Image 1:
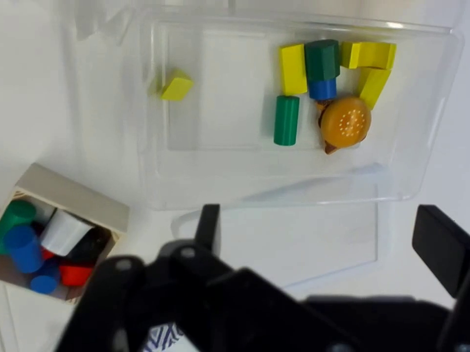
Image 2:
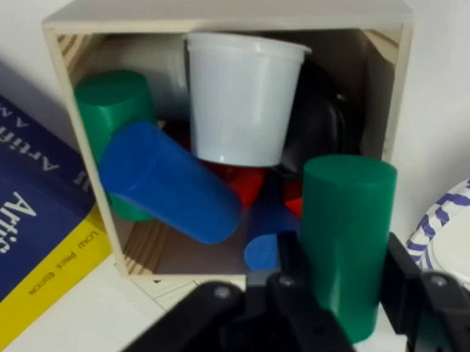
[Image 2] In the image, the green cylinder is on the right.
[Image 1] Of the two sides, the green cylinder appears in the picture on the left.
